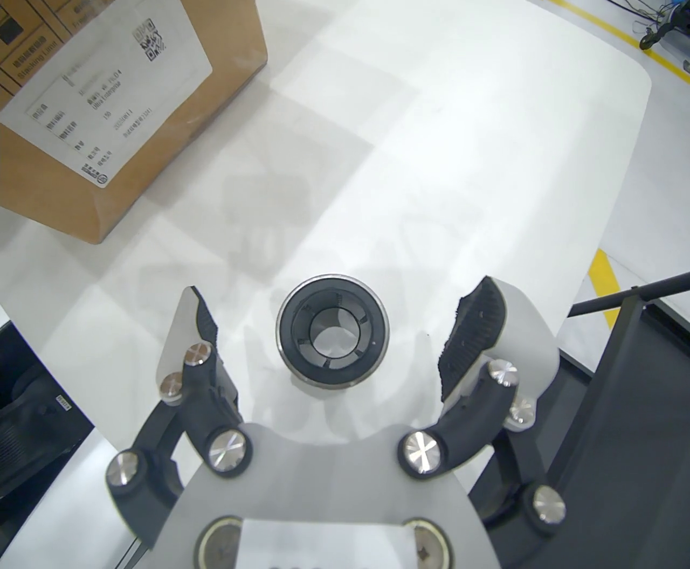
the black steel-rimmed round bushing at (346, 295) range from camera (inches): 4.9
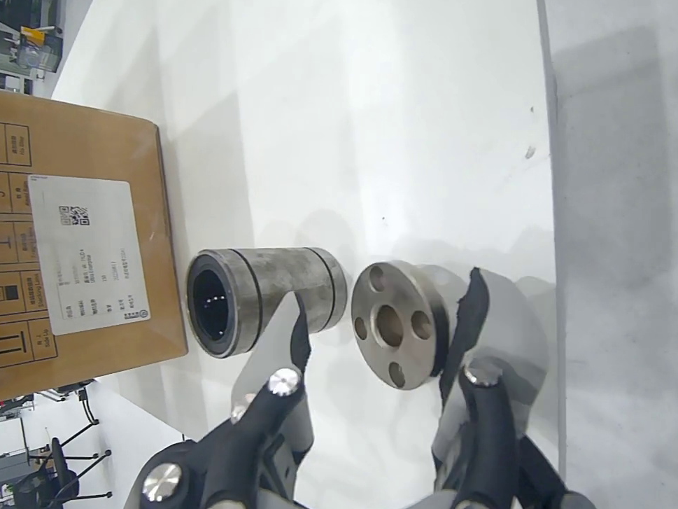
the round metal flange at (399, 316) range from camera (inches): 5.3
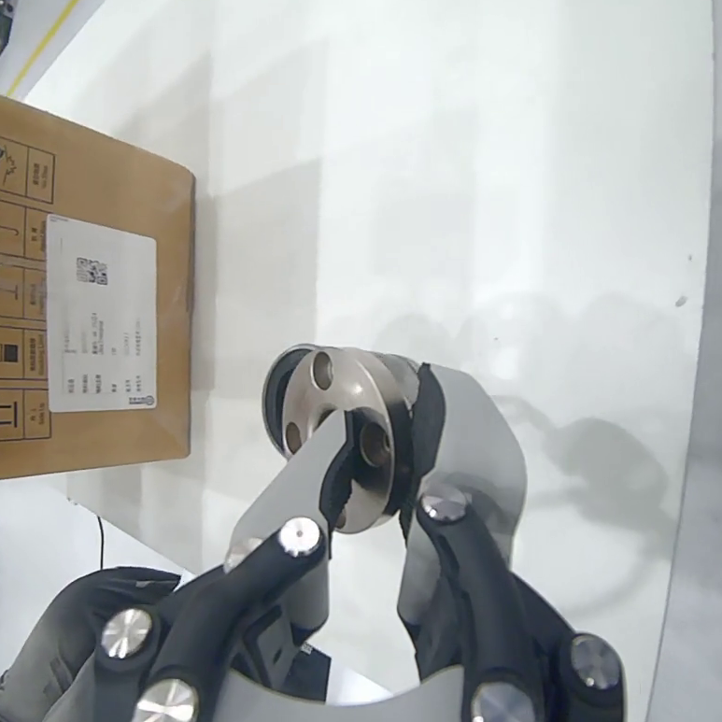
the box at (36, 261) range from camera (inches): 10.9
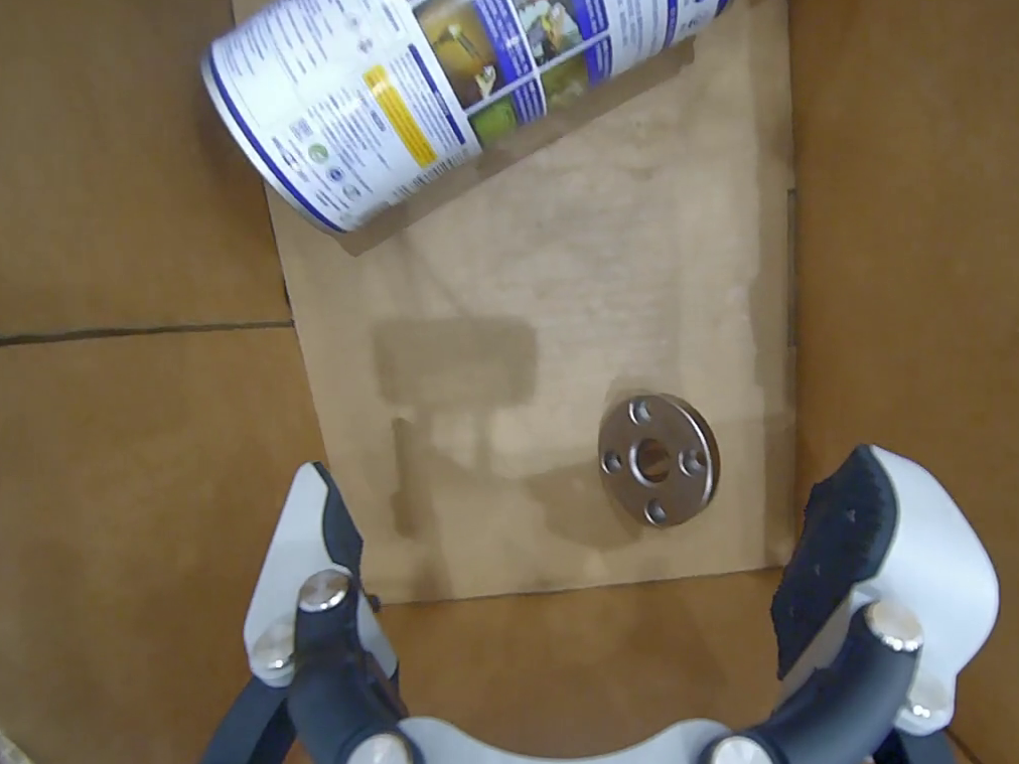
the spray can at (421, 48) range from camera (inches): 5.1
